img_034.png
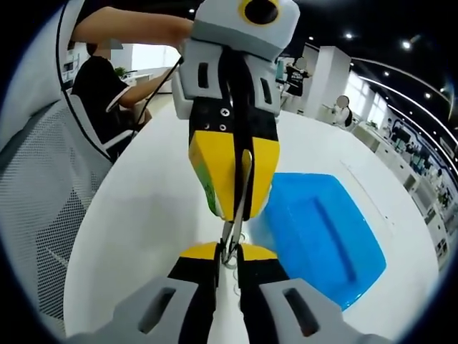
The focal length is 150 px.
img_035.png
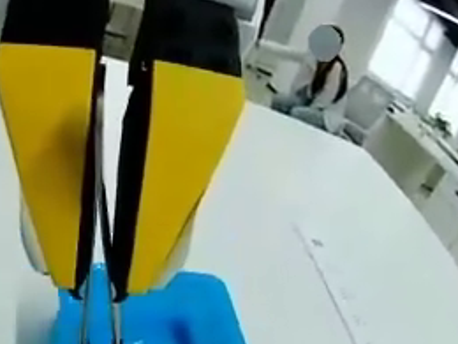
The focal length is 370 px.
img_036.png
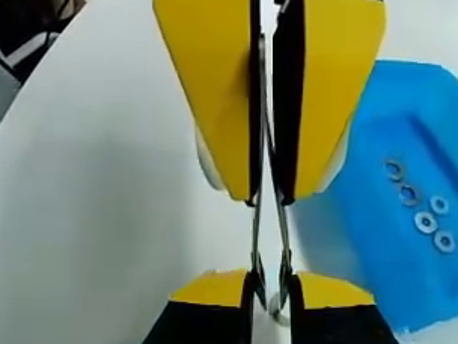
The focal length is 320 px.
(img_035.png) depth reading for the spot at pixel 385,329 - 16.9 inches
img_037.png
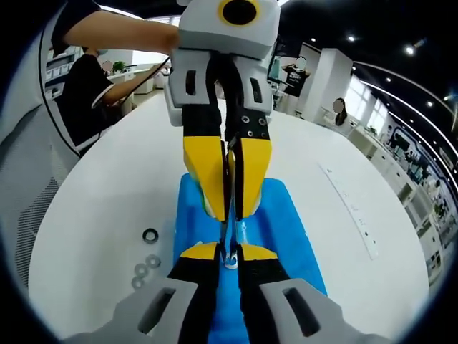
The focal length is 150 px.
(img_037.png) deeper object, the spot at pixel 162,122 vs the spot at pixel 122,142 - the spot at pixel 162,122
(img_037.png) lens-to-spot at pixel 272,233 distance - 6.9 inches
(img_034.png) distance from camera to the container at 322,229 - 7.1 inches
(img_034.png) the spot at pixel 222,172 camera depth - 2.9 inches
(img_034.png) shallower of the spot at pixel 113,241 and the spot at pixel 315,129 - the spot at pixel 113,241
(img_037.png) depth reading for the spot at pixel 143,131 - 12.2 inches
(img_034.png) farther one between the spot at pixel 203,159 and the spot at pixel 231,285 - the spot at pixel 231,285
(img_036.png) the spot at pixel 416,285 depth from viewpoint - 4.1 inches
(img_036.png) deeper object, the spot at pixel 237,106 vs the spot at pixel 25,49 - the spot at pixel 25,49
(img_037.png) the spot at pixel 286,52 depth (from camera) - 48.8 inches
